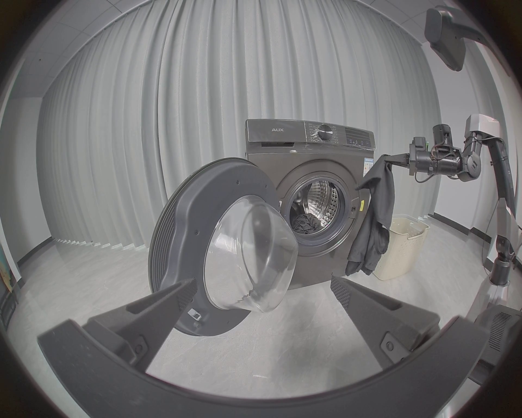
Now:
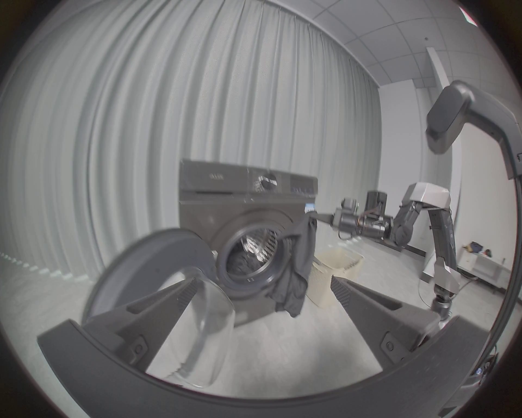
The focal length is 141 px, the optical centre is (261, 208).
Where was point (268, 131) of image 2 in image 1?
[318, 99]
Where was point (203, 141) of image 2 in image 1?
[258, 116]
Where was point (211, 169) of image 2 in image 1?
[272, 124]
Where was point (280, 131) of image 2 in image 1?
[330, 97]
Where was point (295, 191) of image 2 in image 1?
[352, 144]
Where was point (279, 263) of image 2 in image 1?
[341, 222]
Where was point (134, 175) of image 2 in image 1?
[201, 154]
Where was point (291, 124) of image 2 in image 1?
[340, 89]
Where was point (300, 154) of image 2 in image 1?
[354, 118]
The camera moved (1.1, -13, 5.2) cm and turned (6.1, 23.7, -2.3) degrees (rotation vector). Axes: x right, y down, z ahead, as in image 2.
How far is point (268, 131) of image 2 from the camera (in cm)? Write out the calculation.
Match in image 1: (318, 99)
Lens distortion: too large to triangulate
Depth ≈ 97.3 cm
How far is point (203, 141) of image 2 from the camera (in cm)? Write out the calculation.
Match in image 1: (258, 116)
Lens distortion: too large to triangulate
Depth ≈ 82.6 cm
